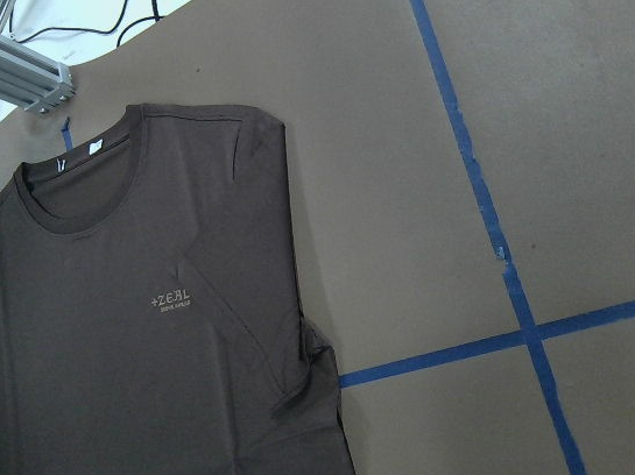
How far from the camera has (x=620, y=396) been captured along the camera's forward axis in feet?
1.134

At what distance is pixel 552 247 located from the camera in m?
0.374

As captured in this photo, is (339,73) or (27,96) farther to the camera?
(27,96)

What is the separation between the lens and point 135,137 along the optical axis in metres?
0.554

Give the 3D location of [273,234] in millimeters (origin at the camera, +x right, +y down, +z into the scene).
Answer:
(-39, -3, 468)

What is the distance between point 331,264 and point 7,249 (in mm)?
415

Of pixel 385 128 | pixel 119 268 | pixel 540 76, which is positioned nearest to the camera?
pixel 540 76

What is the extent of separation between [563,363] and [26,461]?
0.533 meters

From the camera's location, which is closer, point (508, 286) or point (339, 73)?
point (508, 286)

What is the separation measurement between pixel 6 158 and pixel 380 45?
0.477 metres

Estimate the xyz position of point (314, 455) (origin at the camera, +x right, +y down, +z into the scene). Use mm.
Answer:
(-3, 172, 425)

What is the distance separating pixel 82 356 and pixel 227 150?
0.262 metres

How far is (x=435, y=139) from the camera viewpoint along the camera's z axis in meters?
0.419

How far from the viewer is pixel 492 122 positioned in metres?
0.402

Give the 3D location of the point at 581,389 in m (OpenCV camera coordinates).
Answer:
(0.171, 0.099, 0.355)

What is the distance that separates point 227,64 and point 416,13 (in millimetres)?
183

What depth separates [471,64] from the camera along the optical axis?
16.34 inches

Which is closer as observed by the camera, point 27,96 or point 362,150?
point 362,150

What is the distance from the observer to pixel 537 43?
39.6cm

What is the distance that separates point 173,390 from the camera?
19.31 inches

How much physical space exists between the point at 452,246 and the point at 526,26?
0.170 meters

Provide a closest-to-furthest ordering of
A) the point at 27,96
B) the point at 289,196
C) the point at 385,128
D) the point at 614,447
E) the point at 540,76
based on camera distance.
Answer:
1. the point at 614,447
2. the point at 540,76
3. the point at 385,128
4. the point at 289,196
5. the point at 27,96

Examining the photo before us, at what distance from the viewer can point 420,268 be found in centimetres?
41.1
